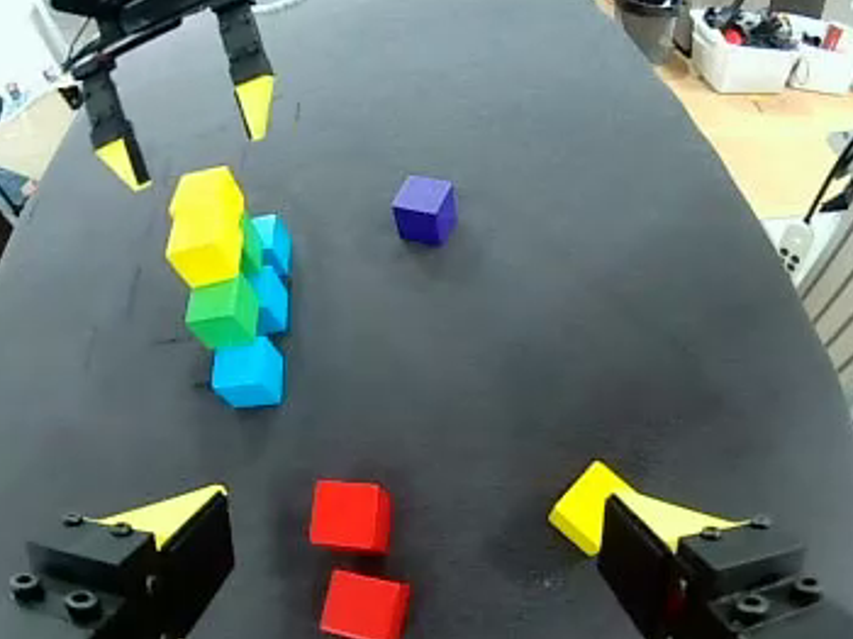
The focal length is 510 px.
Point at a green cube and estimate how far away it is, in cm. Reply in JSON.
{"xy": [225, 310], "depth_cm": 25.2}
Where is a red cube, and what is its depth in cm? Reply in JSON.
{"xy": [366, 608], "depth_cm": 19.3}
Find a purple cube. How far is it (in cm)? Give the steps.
Location: (425, 201)
Endpoints: (424, 179), (424, 242)
Size in the image = 242 − 179 = 63 px
True size ≈ 4.1 cm
Depth = focal length × true size ÷ size in the image = 510 × 4.1 ÷ 63 = 33.2 cm
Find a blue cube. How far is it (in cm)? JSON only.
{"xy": [247, 371], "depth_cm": 26.6}
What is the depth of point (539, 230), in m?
0.328
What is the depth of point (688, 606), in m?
0.067
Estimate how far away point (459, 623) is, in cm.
20.9
